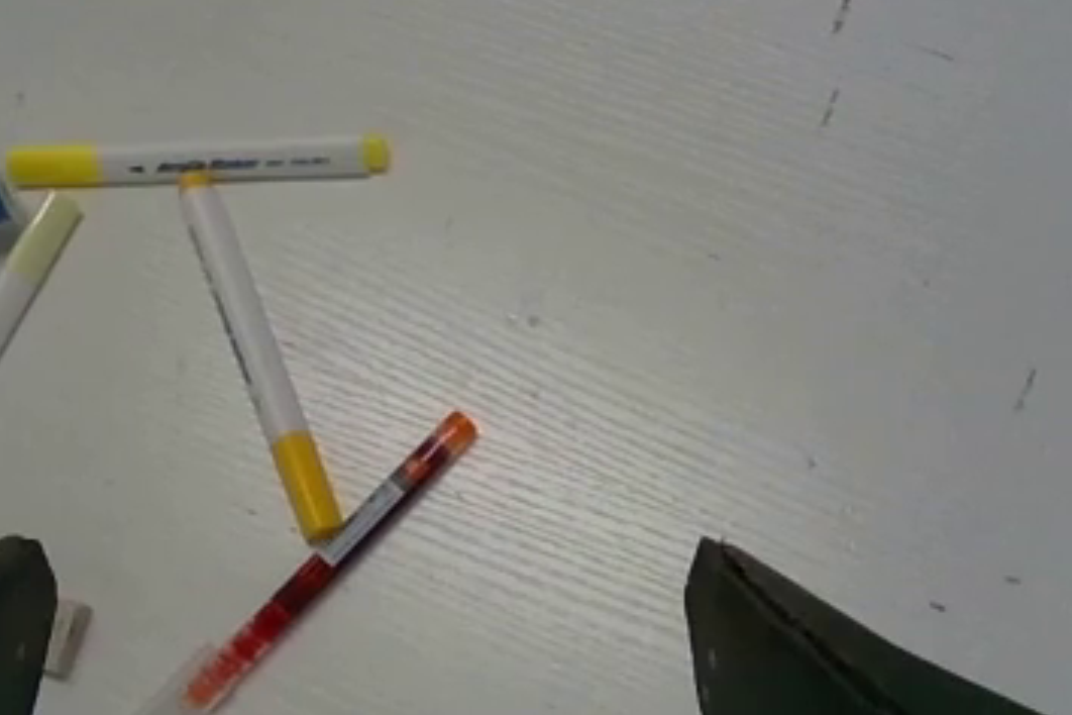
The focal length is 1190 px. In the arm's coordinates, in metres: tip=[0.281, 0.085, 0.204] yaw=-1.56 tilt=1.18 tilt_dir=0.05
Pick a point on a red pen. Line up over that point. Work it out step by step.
Red pen: pixel (328, 555)
Going straight down, the gripper lands at: (462, 691)
Gap right in the picture ≈ -0.038 m
Gap up in the picture ≈ 0.036 m
Picture right, in the arm's axes = (cos(yaw), sin(yaw)) = (cos(-1.56), sin(-1.56)) = (0.011, -1.000)
Picture up, in the arm's axes = (-sin(yaw), cos(yaw)) = (1.000, 0.011)
Move = gap right · picture right + gap up · picture up = -0.038 · (0.011, -1.000) + 0.036 · (1.000, 0.011) = (0.036, 0.038) m
New position = tip + move = (0.281, 0.085) + (0.036, 0.038) = (0.317, 0.123) m
Distance to move = √(0.036² + 0.038²) = 0.052 m
Lined up to begin with (within 0.02 m)? 0.052 ≥ 0.02, so no
